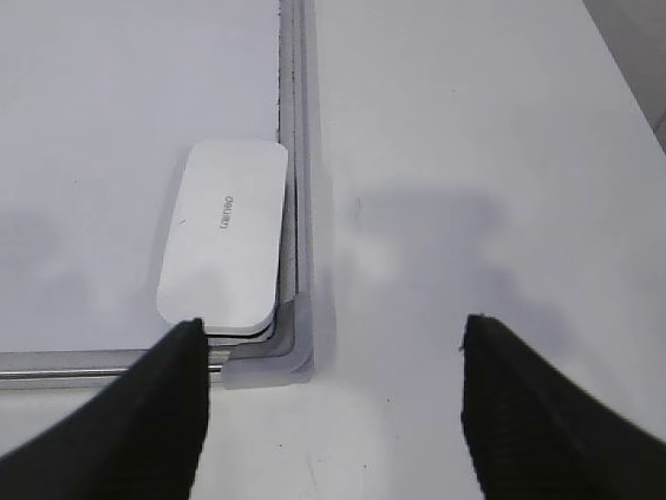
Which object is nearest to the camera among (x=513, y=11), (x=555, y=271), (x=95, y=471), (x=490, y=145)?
(x=95, y=471)

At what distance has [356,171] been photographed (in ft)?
1.335

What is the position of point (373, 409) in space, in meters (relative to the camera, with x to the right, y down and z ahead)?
(0.022, 0.085, 0.314)

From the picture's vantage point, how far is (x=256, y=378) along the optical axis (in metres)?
0.309

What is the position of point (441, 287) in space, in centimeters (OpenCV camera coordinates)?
(6.7, 2.3, 35.7)

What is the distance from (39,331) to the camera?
1.061ft

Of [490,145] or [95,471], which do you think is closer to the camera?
[95,471]

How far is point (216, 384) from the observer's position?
316mm

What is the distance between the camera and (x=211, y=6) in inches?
19.71

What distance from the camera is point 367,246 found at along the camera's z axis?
37.2cm

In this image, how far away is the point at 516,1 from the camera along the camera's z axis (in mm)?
530

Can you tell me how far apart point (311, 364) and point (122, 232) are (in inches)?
5.80

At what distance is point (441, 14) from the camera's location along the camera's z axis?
20.23 inches

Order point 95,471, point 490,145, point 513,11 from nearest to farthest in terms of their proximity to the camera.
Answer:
1. point 95,471
2. point 490,145
3. point 513,11

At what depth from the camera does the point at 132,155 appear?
0.399 meters

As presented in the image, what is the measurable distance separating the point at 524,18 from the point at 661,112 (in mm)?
615

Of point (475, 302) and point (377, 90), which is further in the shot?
point (377, 90)

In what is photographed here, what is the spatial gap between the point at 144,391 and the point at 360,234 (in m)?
0.292

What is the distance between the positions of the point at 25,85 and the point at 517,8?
1.373ft

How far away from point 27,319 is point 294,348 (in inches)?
5.90

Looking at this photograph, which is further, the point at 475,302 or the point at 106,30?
the point at 106,30

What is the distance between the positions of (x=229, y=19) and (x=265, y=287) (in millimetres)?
288

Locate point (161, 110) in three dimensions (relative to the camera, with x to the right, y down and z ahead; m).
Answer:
(-0.126, -0.102, 0.424)
